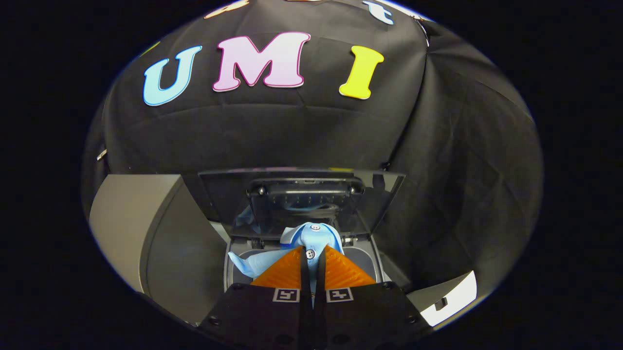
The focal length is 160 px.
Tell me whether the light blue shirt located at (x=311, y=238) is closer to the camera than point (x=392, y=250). Yes
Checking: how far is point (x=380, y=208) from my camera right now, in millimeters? Its depth is about 320 mm.
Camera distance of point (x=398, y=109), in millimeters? 645 mm.
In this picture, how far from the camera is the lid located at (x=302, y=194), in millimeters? I'd say 264 mm.
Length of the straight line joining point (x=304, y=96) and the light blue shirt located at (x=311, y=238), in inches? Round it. I get 24 in.
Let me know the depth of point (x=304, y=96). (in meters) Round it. 0.55 m.
